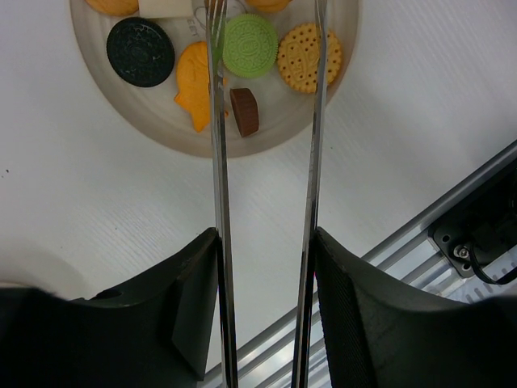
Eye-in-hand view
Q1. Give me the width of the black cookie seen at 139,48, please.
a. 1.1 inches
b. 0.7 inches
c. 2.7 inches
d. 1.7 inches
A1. d. 1.7 inches

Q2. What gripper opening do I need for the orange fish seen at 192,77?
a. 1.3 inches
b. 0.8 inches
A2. b. 0.8 inches

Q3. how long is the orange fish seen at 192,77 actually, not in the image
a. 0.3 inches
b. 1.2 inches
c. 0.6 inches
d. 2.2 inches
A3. d. 2.2 inches

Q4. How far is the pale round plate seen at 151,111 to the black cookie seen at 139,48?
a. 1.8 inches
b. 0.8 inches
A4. a. 1.8 inches

